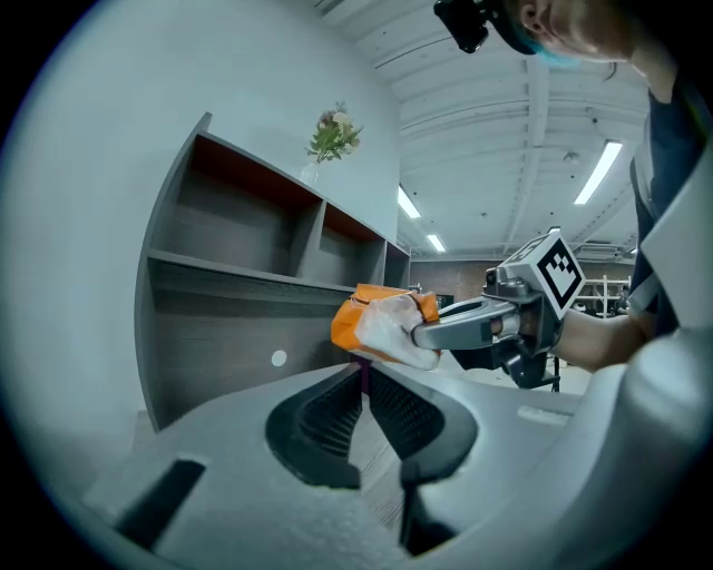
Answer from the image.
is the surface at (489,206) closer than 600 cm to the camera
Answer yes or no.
Yes
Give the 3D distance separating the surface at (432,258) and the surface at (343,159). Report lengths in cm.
The 3D distance between the surface at (432,258) and the surface at (343,159) comes to 488.9 cm.
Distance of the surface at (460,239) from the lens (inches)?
The estimated depth of the surface at (460,239) from the camera is 161.4 in.
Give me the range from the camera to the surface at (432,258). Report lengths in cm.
From the lens, the surface at (432,258) is about 490.6 cm away.
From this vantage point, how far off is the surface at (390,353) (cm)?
The camera sees the surface at (390,353) at a depth of 15.8 cm.
